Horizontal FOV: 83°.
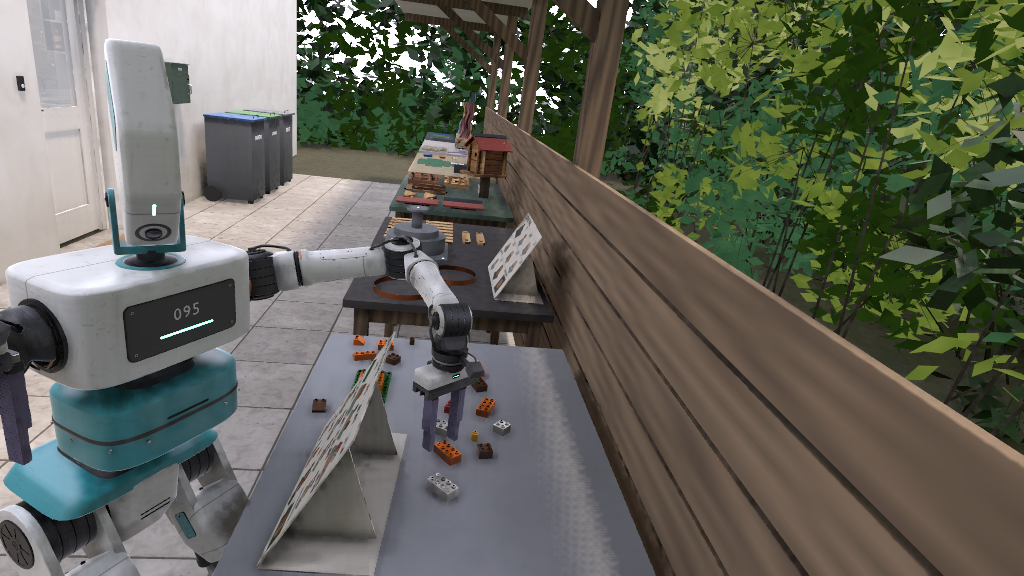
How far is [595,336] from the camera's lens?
177.5 centimetres

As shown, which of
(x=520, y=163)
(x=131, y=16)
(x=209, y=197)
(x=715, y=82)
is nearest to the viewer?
(x=520, y=163)

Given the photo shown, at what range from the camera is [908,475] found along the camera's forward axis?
593mm

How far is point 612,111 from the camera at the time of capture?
13042 millimetres

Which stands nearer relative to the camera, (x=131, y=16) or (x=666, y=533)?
(x=666, y=533)

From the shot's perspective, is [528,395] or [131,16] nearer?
[528,395]

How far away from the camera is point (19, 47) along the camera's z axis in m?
3.624

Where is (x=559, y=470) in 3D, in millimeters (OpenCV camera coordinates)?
(108, 414, 1303)

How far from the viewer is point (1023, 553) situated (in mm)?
475

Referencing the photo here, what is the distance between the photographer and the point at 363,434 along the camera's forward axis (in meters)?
1.259

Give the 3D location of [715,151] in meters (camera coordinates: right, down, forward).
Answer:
(3.087, -2.070, 8.717)

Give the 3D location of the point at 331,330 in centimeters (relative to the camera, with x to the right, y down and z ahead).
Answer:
(-113.0, 26.6, 360.0)

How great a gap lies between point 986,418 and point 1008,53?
2.187 metres

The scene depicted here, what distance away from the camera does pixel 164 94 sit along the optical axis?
2.731 feet

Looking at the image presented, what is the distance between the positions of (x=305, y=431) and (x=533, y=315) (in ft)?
3.222

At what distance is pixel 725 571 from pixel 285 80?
1015.6 centimetres

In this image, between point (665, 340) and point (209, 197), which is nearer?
point (665, 340)

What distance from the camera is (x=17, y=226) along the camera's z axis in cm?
373.3

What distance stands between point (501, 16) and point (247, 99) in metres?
3.583

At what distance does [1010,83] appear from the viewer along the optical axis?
250.4 cm

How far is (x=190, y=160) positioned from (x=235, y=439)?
4798 mm

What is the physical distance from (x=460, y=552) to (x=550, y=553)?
16.7cm

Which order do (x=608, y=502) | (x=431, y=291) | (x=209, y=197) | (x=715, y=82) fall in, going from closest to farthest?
(x=431, y=291) → (x=608, y=502) → (x=715, y=82) → (x=209, y=197)
